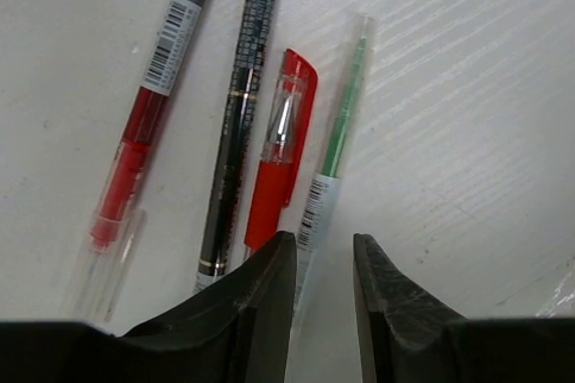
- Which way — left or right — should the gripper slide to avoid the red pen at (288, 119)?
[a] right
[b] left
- a
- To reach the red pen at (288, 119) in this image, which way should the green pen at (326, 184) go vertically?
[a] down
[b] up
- b
